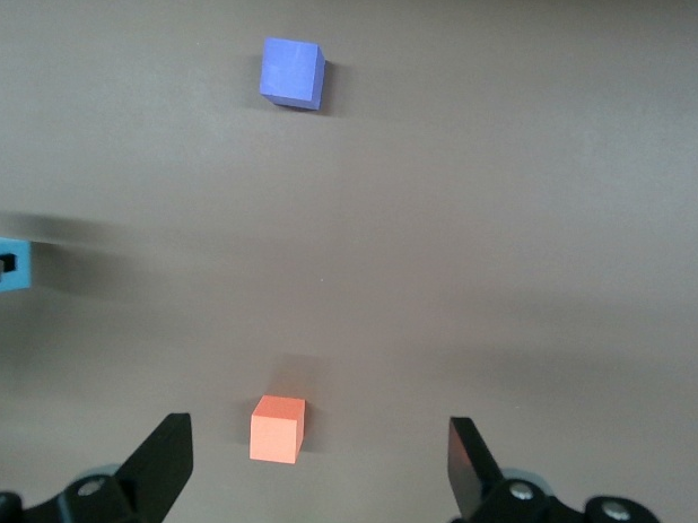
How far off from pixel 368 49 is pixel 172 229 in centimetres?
34.4

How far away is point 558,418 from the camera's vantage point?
0.60 meters

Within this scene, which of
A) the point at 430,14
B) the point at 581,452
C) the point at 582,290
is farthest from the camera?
the point at 581,452

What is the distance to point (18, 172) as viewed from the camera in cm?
58.8

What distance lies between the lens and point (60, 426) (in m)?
0.65

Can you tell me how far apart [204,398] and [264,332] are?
0.450ft

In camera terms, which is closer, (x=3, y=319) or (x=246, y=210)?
(x=246, y=210)

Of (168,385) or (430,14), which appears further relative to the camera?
(168,385)

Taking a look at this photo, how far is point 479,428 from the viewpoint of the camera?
0.61 metres

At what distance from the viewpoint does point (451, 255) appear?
1.865 feet

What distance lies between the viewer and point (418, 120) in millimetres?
542

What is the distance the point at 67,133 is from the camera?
57.5cm

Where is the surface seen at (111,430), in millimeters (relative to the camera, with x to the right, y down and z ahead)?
(-356, 253, 648)

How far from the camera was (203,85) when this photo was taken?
553 mm

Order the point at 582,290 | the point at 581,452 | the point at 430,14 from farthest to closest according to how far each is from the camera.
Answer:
the point at 581,452 → the point at 582,290 → the point at 430,14

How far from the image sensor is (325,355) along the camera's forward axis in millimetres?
604

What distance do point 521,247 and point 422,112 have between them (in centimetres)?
21.3

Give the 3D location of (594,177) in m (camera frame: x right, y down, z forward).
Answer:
(0.306, -0.104, 0.539)

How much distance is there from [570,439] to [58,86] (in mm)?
836

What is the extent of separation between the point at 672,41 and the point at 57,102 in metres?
0.76

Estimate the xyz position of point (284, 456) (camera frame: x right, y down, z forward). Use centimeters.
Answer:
(-8.6, 25.7, 57.1)

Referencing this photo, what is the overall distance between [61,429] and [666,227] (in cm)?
89.3

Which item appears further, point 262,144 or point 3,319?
point 3,319
